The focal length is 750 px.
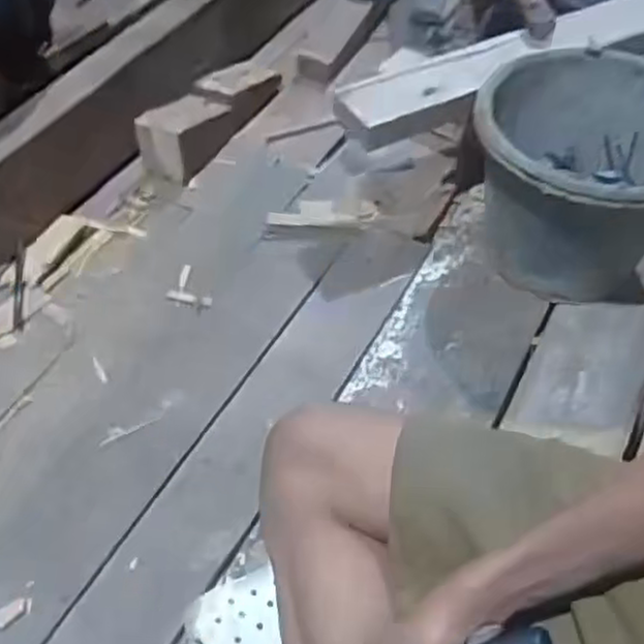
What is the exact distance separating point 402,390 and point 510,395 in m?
0.13

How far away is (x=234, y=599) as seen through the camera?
2.077 ft

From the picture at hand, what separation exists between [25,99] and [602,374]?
30.56 inches

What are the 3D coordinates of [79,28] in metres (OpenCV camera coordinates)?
(-0.316, -0.369, 1.081)

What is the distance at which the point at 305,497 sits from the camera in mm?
574

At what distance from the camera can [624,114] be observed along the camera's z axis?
0.99m

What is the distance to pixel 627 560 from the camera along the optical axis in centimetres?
44.8

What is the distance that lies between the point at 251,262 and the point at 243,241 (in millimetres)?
38

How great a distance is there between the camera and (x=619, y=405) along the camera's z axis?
0.87 metres

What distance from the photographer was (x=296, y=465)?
0.58m

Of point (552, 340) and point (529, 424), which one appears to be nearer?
point (529, 424)

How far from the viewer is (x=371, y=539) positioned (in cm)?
56.0

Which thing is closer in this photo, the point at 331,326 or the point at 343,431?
the point at 343,431

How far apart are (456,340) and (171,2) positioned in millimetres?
685

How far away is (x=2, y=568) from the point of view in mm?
712

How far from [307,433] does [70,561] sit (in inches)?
12.33

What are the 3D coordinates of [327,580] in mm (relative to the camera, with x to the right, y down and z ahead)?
(5, 200, 550)

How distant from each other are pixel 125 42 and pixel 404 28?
0.55 meters

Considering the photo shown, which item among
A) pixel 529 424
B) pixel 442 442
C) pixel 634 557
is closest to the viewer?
pixel 634 557

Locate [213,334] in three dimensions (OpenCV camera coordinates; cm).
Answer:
(-13.4, 2.4, 95.5)

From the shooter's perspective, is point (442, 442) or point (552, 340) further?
point (552, 340)

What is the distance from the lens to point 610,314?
37.82 inches

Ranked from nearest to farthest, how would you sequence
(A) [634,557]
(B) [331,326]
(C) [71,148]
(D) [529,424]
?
(A) [634,557]
(D) [529,424]
(B) [331,326]
(C) [71,148]
